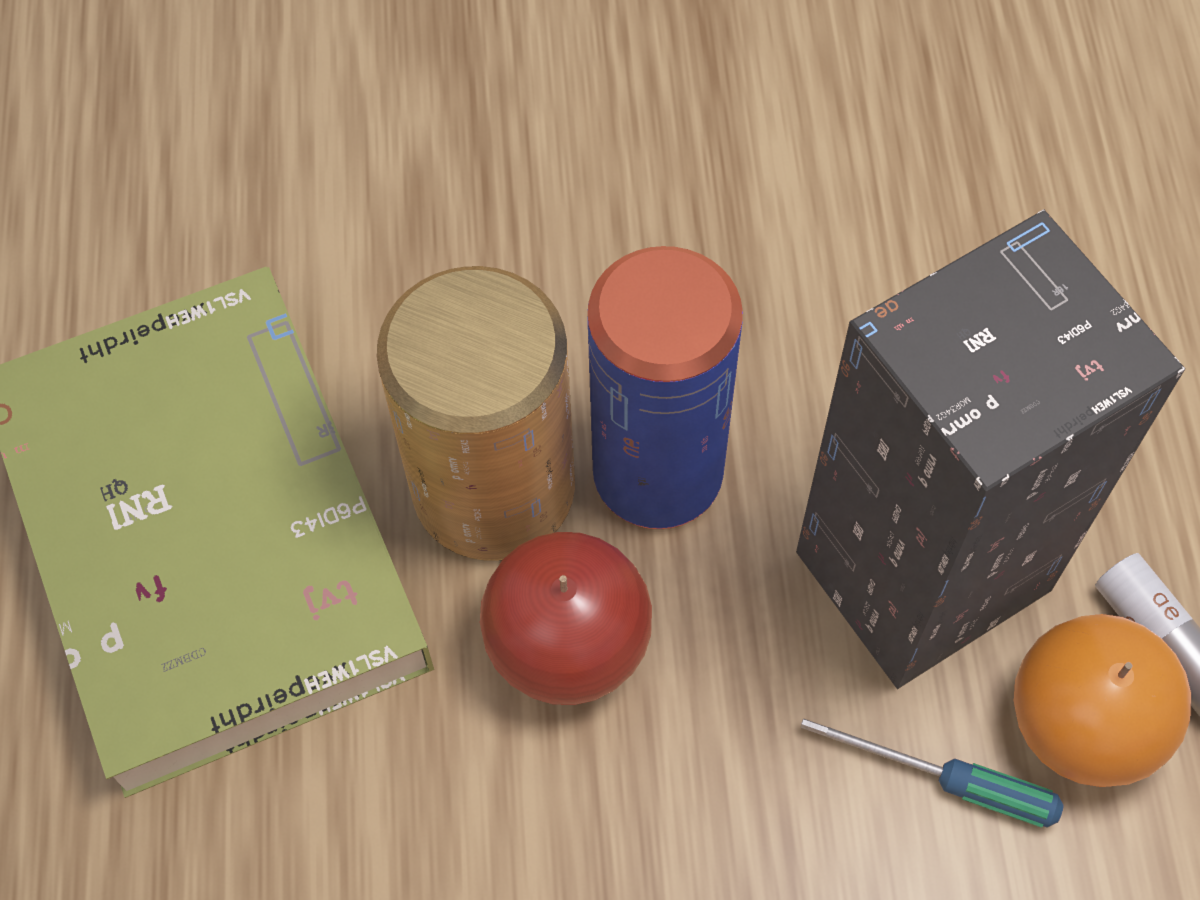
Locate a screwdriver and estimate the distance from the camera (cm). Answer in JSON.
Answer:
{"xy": [970, 782], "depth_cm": 65.1}

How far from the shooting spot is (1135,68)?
80.7 centimetres

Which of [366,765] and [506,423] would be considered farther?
[366,765]

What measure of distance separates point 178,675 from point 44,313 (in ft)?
0.629

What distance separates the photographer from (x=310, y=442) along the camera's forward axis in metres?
0.699

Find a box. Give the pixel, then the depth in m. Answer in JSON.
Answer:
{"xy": [976, 442], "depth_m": 0.520}

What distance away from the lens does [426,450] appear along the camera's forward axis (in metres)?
0.621

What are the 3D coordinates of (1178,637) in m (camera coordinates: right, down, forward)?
(0.218, 0.071, 0.666)

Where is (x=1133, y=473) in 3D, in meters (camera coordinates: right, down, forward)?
(0.217, 0.010, 0.719)

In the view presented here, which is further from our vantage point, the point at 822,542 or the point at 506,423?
the point at 822,542

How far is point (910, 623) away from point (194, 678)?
0.864ft

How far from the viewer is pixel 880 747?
66.1 centimetres

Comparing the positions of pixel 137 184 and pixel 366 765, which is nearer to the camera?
pixel 366 765

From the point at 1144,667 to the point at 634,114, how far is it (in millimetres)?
338

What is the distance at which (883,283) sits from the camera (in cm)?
75.9

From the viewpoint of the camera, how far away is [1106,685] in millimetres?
621

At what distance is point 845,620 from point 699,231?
0.616 feet

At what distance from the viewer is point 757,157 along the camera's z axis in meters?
0.788

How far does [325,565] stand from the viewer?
2.217 feet
